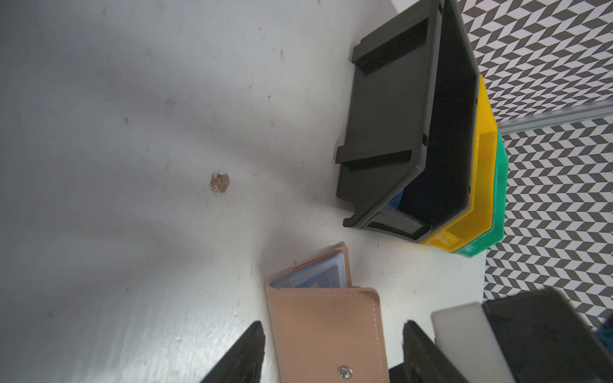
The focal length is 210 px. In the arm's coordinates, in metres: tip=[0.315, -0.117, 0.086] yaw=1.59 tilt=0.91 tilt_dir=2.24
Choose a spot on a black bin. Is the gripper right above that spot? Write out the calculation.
Black bin: at (405, 150)
Going straight down, the gripper lands at: (251, 287)
Offset right in the picture ≈ 0.071 m
Offset up in the picture ≈ 0.086 m
Picture right, in the arm's axes = (cos(yaw), sin(yaw)) = (cos(1.59), sin(1.59)) = (-0.019, 1.000)
Picture up, in the arm's axes = (-sin(yaw), cos(yaw)) = (-1.000, -0.019)
Move = offset right × picture right + offset up × picture up = 0.071 × (-0.019, 1.000) + 0.086 × (-1.000, -0.019) = (-0.087, 0.069) m
New position = tip + move = (0.315, -0.117) + (-0.087, 0.069) = (0.228, -0.048) m
Distance to move = √((-0.087)² + 0.069²) = 0.111 m
Lined up (within 0.02 m)? 0.111 ≥ 0.02, so no
